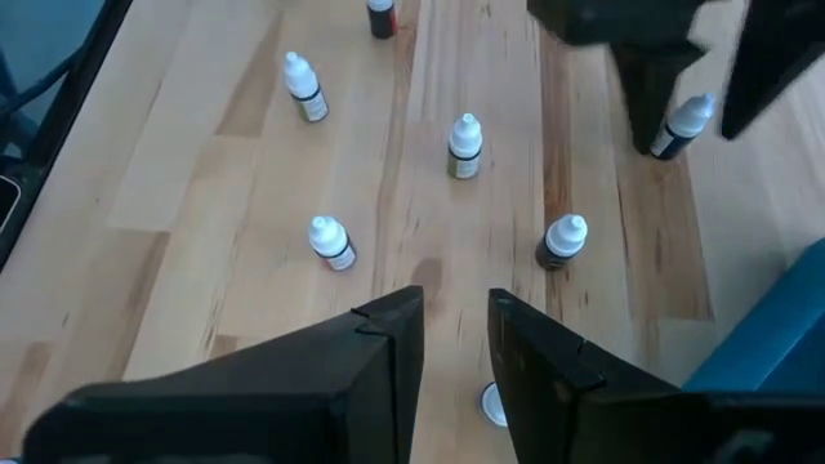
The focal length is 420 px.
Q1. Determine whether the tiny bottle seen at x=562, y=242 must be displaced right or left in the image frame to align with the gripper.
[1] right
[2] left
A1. [2]

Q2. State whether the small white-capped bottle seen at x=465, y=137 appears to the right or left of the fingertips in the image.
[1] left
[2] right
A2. [2]

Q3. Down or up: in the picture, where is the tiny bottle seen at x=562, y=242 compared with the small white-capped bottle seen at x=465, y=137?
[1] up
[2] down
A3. [2]

